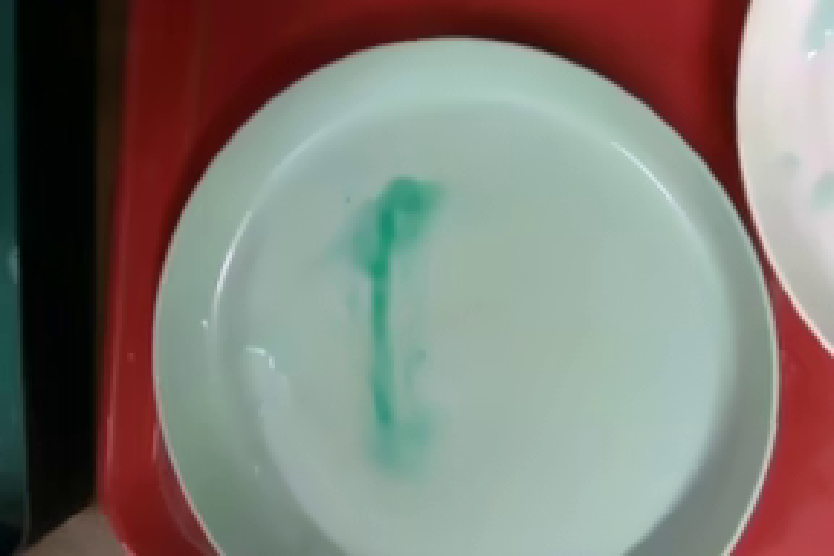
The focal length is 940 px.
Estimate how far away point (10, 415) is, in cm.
34.7
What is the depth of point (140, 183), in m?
0.307
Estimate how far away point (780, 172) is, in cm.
23.9
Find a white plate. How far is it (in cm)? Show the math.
Location: (464, 346)
Opposite edges: (157, 364), (774, 364)
Apparent size = 774 - 157 = 617 px
True size ~ 19.0 cm
Distance from the camera = focal length * true size / apparent size = 940 * 19.0 / 617 = 28.9 cm
